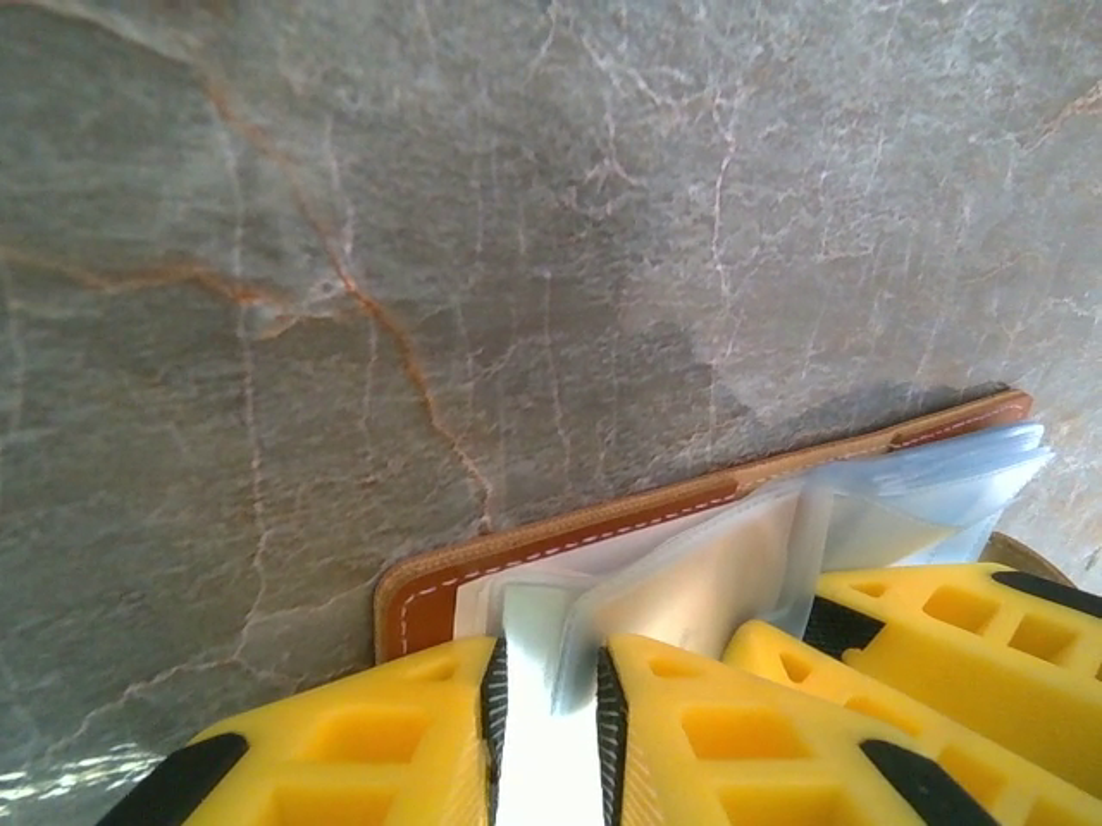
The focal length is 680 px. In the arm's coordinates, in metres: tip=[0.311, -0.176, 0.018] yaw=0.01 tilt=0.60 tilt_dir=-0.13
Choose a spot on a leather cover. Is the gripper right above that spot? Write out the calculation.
Leather cover: at (415, 594)
Going straight down, the gripper lands at: (540, 652)
Offset right in the picture ≈ -0.016 m
Offset up in the picture ≈ 0.017 m
Picture right, in the arm's axes = (cos(yaw), sin(yaw)) = (cos(0.01), sin(0.01)) = (1.000, 0.010)
Picture up, in the arm's axes = (-sin(yaw), cos(yaw)) = (-0.010, 1.000)
Move = offset right * picture right + offset up * picture up = -0.016 * (1.000, 0.010) + 0.017 * (-0.010, 1.000) = (-0.016, 0.017) m
New position = tip + move = (0.311, -0.176) + (-0.016, 0.017) = (0.295, -0.159) m
Length of the move = sqrt((-0.016)^2 + 0.017^2) = 0.023 m
Lined up (within 0.02 m)? 0.023 >= 0.02, so no
